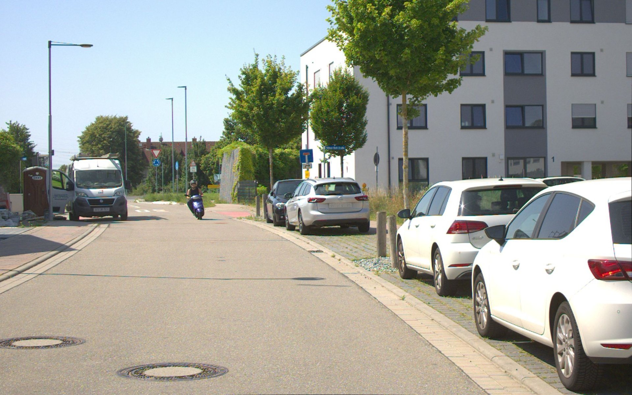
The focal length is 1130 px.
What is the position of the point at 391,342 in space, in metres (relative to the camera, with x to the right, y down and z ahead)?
(0.72, 1.38, 10.53)

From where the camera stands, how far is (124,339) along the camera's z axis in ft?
34.7

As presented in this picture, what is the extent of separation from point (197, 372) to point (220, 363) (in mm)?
452

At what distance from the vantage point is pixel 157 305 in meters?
13.5

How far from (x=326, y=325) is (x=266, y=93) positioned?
30.2 metres

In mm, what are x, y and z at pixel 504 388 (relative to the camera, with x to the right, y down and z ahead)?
(1403, 1427, 8304)

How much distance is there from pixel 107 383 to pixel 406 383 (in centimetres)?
223

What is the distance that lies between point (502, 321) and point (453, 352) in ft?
1.71

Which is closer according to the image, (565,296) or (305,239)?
(565,296)

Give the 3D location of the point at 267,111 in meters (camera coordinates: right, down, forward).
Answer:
(-1.72, -2.99, 41.42)

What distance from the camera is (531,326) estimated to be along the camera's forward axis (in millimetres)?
8807

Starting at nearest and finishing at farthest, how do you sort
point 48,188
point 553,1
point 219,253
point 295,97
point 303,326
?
point 303,326, point 219,253, point 295,97, point 48,188, point 553,1

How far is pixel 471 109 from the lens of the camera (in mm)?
60553

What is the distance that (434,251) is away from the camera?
1486cm

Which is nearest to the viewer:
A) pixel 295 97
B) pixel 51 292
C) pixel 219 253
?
pixel 51 292

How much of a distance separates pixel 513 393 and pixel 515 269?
1.42 m

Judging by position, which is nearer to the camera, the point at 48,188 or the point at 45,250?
the point at 45,250

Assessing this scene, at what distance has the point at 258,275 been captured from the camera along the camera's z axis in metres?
18.0

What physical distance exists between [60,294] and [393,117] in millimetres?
45984

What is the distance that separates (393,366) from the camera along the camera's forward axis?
9288 mm

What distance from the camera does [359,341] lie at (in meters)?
10.6

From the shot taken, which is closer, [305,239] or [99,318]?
[99,318]

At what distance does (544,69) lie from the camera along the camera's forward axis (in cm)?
6343
